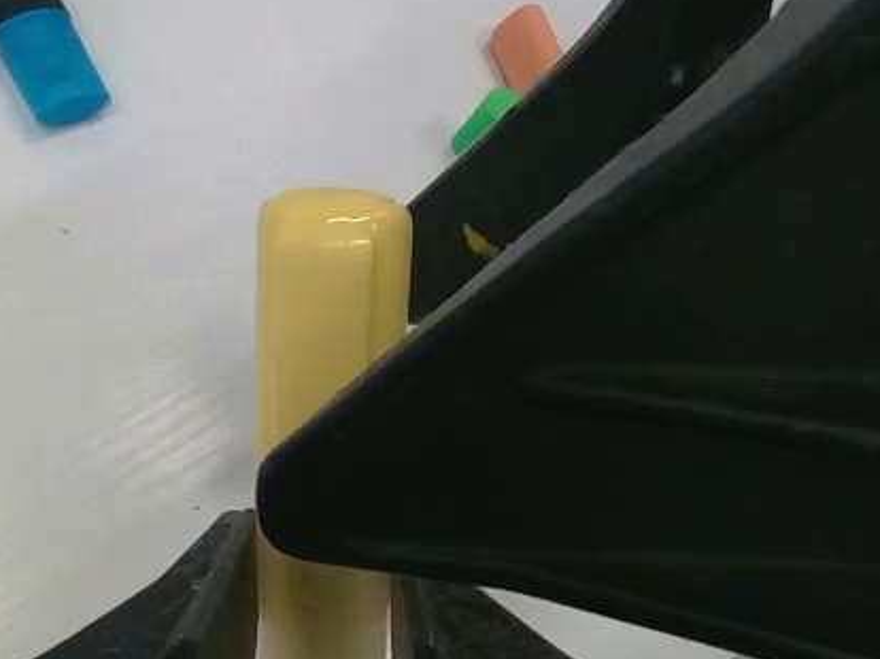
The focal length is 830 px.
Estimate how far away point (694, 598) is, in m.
0.084
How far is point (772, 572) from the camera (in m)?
0.082
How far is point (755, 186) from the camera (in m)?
0.069
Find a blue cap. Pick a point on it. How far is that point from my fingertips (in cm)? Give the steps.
Where the fingertips would meet: at (326, 530), depth ~ 14.9 cm
Blue cap: at (39, 45), depth ~ 26.2 cm
Ahead = object depth - fingertip depth = 26.2 - 14.9 = 11.3 cm
Right of the fingertips ~ -9.6 cm
Down from the fingertips ~ -14.1 cm
Total distance = sqrt(ahead**2 + right**2 + down**2) = sqrt(11.3**2 + (-9.6)**2 + (-14.1)**2) = 20.5 cm
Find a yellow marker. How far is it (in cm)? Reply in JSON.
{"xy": [332, 245], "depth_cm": 12.1}
